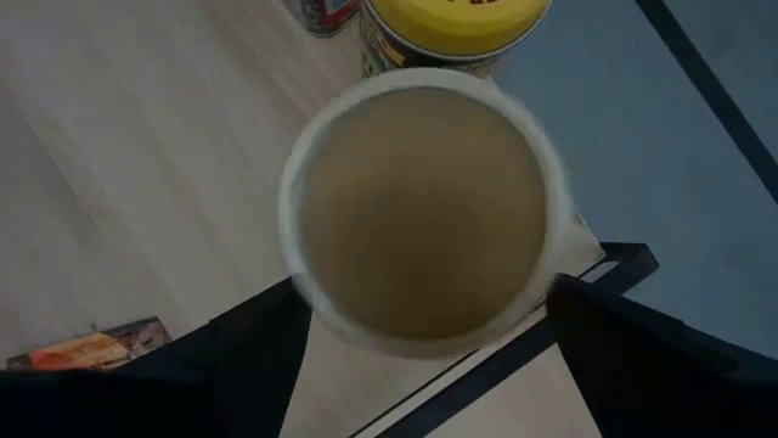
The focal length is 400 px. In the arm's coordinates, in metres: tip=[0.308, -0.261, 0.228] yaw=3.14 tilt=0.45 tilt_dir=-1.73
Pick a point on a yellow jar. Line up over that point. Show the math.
Yellow jar: pixel (450, 34)
Spot straight below the gripper: (430, 287)
Error right in the image ≈ 0.000 m
Error up in the image ≈ 0.059 m
Image right, in the arm's axes = (cos(yaw), sin(yaw)) = (cos(3.14), sin(3.14)) = (-1.000, 0.002)
Image up, in the arm's axes = (-sin(yaw), cos(yaw)) = (-0.002, -1.000)
Move = error right × image right + error up × image up = 0.000 × (-1.000, 0.002) + 0.059 × (-0.002, -1.000) = (0.000, -0.059) m
Goal = tip + move = (0.308, -0.261) + (0.000, -0.059) = (0.308, -0.320) m
Distance to move = √(0.000² + (-0.059)²) = 0.059 m
Lined up already (within 0.02 m)? 0.059 ≥ 0.02, so no
